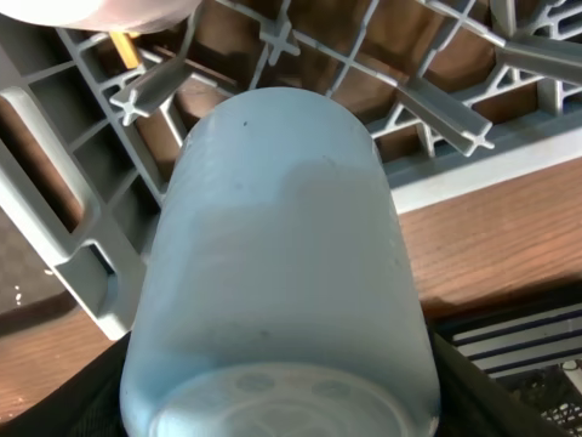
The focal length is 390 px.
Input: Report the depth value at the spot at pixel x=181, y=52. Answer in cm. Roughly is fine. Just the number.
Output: 19
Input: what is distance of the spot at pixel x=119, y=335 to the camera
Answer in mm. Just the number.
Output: 169
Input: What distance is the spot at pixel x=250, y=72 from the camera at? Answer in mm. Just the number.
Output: 208
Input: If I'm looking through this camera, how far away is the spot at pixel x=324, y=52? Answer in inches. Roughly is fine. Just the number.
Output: 7
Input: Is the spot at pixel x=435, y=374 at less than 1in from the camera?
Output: no
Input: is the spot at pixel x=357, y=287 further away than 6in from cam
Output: no
